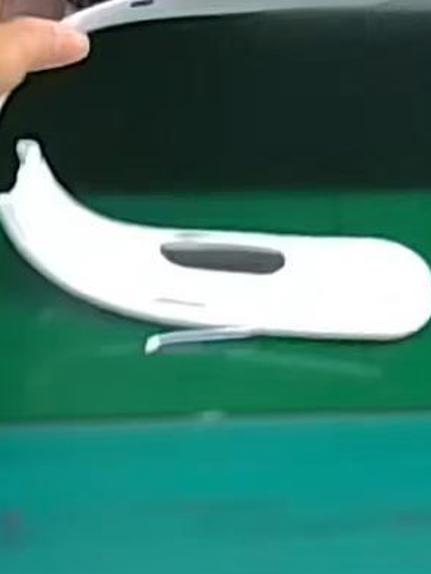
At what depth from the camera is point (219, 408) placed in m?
0.587

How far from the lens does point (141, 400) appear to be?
0.577 m

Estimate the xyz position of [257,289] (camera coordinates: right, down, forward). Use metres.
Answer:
(0.019, 0.000, 0.440)

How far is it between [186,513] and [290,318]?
183 millimetres

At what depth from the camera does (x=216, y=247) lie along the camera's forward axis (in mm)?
437

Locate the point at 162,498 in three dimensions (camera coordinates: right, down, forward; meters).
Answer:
(-0.031, 0.122, 0.577)

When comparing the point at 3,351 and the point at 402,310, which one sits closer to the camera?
the point at 402,310

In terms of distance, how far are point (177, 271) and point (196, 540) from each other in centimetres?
20.3

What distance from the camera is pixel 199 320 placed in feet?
1.428

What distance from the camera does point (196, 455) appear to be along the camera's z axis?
582 mm

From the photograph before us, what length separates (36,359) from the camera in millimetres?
560

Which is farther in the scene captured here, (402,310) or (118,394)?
(118,394)

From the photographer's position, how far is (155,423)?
581mm

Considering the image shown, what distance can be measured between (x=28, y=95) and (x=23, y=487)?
8.92 inches

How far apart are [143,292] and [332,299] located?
0.088 meters

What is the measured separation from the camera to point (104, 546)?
562 mm

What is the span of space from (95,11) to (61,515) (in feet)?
1.072

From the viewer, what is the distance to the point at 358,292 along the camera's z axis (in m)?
0.446

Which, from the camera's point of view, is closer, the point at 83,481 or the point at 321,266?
the point at 321,266

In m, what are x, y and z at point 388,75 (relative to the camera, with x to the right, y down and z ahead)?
(0.201, -0.245, 1.075)

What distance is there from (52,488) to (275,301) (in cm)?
20.4
